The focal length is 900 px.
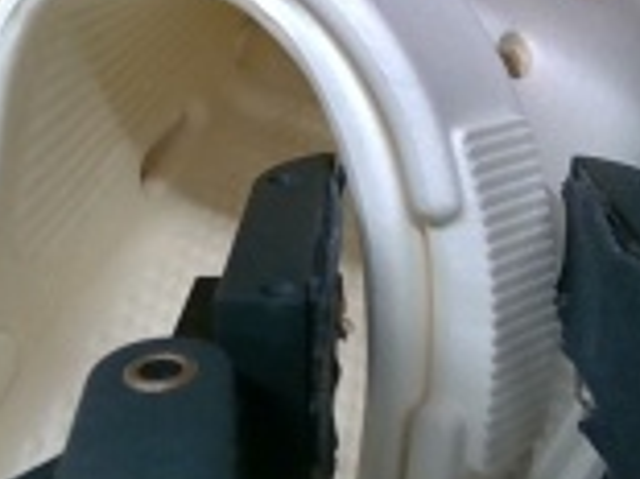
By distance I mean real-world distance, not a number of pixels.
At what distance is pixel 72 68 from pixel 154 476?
73 millimetres

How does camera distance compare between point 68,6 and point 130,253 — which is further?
point 130,253

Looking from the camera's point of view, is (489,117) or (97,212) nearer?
(489,117)

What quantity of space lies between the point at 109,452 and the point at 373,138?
0.123 feet

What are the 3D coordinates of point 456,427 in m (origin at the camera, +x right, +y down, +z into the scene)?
(0.013, 0.018, 0.085)

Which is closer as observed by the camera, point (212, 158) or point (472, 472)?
point (472, 472)

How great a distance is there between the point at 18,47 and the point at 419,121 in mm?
52

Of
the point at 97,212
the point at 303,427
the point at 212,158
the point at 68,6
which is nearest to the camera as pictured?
the point at 303,427

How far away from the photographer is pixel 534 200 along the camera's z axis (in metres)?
0.092

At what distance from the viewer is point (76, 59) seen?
0.119 meters

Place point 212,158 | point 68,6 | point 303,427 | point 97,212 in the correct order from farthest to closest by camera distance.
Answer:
point 212,158
point 97,212
point 68,6
point 303,427

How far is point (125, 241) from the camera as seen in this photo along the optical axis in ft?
0.548

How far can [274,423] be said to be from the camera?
76 mm

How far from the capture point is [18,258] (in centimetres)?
13.0

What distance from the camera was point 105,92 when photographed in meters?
0.137

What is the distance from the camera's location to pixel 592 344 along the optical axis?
8.8 cm

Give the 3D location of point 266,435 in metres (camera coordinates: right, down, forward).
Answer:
(-0.004, 0.016, 0.077)

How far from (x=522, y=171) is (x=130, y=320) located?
3.80 inches

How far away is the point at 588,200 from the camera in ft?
0.300

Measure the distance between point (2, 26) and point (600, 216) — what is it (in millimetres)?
72

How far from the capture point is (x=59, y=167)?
13.2 cm

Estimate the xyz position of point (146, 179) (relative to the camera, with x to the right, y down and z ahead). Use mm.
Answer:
(-32, -11, 169)

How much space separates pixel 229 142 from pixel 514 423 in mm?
102
